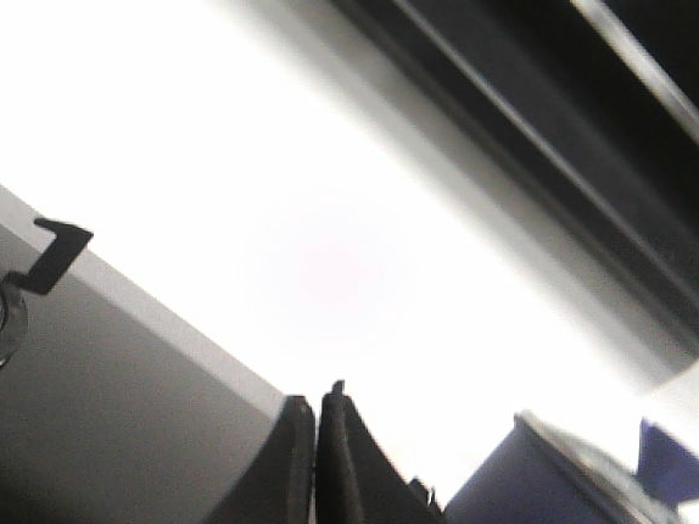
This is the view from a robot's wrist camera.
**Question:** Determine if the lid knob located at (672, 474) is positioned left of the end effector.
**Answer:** nope

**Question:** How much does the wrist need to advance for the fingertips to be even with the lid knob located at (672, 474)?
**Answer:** around 18.7 centimetres

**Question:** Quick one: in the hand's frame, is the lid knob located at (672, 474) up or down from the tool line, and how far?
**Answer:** 16.3 centimetres down

